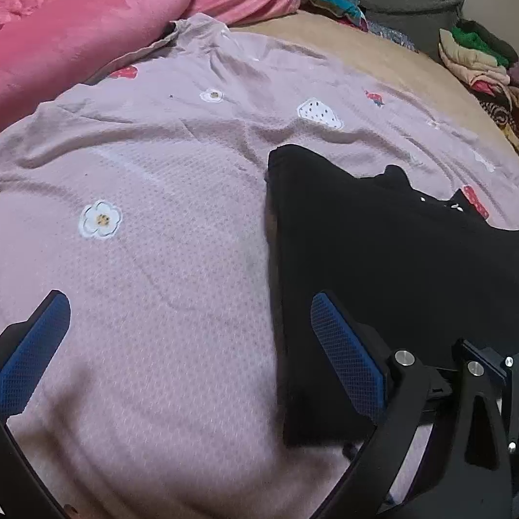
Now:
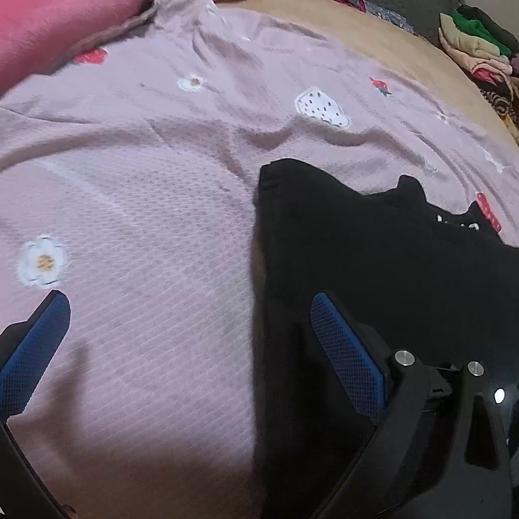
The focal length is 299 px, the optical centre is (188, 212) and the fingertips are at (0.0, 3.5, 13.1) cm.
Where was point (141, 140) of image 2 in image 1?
[176, 134]
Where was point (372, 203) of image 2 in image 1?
[364, 184]
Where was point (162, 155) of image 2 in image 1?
[193, 146]
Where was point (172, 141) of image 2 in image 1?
[201, 136]
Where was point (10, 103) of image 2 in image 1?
[65, 103]
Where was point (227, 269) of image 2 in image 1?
[246, 225]
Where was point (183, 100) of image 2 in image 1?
[206, 108]
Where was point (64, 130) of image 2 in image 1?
[111, 126]
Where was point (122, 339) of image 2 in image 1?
[166, 274]
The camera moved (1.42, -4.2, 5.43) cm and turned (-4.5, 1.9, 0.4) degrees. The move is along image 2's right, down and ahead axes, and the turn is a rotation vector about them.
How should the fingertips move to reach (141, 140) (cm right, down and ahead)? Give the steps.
Match in image 1: (176, 134)
Lens distortion: small
Corrected for the turn = (176, 134) rotated by (4.5, -1.9, -0.4) degrees = (165, 108)
Parallax in y = 108 - 140 = -32 px
Pixels from centre = 108 - 212 = -104 px
Depth = (focal length × move down - pixels from centre × move ahead) / parallax = (299 × (-4.2) - (-104) × 5.43) / (-32) = (-1255.8 - (-564.72)) / (-32) = -691.08 / (-32) = 21.6 cm
Right of the camera ≈ -3.5 cm
Down from the camera ≈ -5.5 cm
Offset = (right, down, depth) - fingertips = (-3.5, -5.5, 21.6) - (0.0, 3.5, 13.1) = (-3.5, -9.0, 8.5) cm
Between the fingers? no
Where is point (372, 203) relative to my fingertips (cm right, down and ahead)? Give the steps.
Match in image 1: (364, 184)
Lens distortion: too large to triangulate
Depth ≈ 18.5 cm
Right of the camera ≈ 13.2 cm
Down from the camera ≈ -0.6 cm
Offset = (right, down, depth) - fingertips = (13.2, -0.6, 18.5) - (0.0, 3.5, 13.1) = (13.2, -4.1, 5.4) cm
Between the fingers? no
